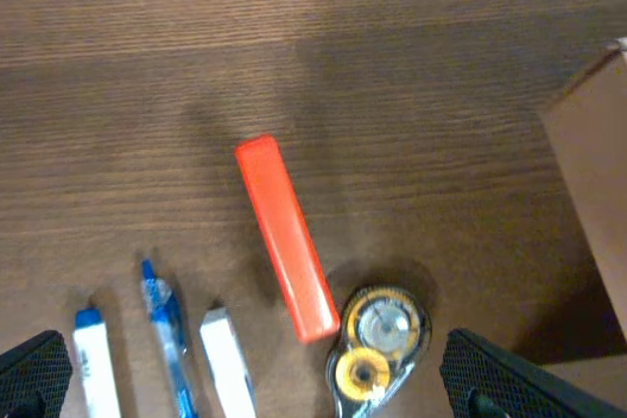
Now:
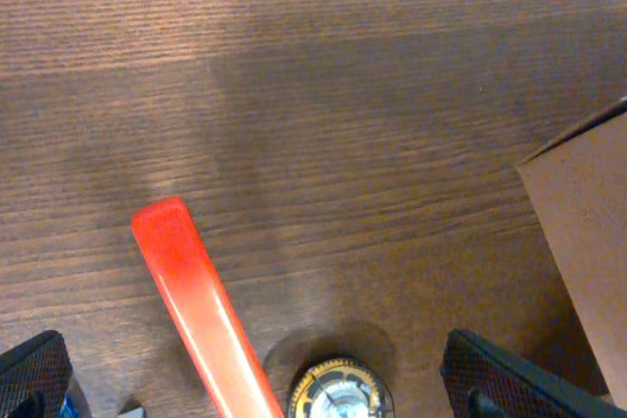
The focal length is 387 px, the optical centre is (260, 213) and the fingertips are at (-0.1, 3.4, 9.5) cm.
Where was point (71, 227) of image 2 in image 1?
[182, 163]
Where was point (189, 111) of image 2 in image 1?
[276, 80]
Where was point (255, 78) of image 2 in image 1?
[330, 56]
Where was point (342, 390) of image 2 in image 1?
[388, 310]
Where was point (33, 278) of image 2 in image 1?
[154, 200]
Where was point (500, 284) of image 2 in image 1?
[536, 239]
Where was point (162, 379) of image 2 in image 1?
[241, 287]
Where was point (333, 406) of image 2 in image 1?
[379, 322]
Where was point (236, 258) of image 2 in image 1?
[306, 197]
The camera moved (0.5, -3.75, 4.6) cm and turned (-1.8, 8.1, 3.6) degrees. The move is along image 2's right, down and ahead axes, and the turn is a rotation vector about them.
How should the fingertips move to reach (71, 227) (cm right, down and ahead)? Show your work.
Match in image 1: (182, 163)
Lens distortion: small
Without the rotation = (182, 163) rotated by (1.8, -8.1, -3.6) degrees = (119, 155)
Parallax in y = 155 - 227 = -72 px
Pixels from centre = 155 - 213 = -58 px
Depth = (focal length · move down - pixels from centre · move ahead) / parallax = (387 · (-3.75) - (-58) · 4.6) / (-72) = (-1451.25 - (-266.8)) / (-72) = -1184.45 / (-72) = 16.5 cm
Right of the camera = (x - centre x) · depth / focal length = (71 - 260) · 16.5 / 387 = -8.1 cm
Down from the camera = (y - centre y) · depth / focal length = (227 - 213) · 16.5 / 387 = 0.6 cm
From the fingertips = (right, down, depth) - fingertips = (-8.1, 0.6, 16.5) - (-0.1, 3.4, 9.5) = (-8.0, -2.8, 7.0) cm
Is that point where the fingertips would close? no
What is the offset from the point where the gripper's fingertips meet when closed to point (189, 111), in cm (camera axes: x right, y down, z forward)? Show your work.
Match in image 1: (276, 80)
Lens distortion: small
Without the rotation = (276, 80) rotated by (1.8, -8.1, -3.6) degrees = (212, 66)
Parallax in y = 66 - 111 = -45 px
Pixels from centre = 66 - 213 = -147 px
Depth = (focal length · move down - pixels from centre · move ahead) / parallax = (387 · (-3.75) - (-147) · 4.6) / (-45) = (-1451.25 - (-676.2)) / (-45) = -775.05 / (-45) = 17.2 cm
Right of the camera = (x - centre x) · depth / focal length = (189 - 260) · 17.2 / 387 = -3.2 cm
Down from the camera = (y - centre y) · depth / focal length = (111 - 213) · 17.2 / 387 = -4.5 cm
From the fingertips = (right, down, depth) - fingertips = (-3.2, -4.5, 17.2) - (-0.1, 3.4, 9.5) = (-3.1, -7.9, 7.7) cm
Is that point where the fingertips would close? no
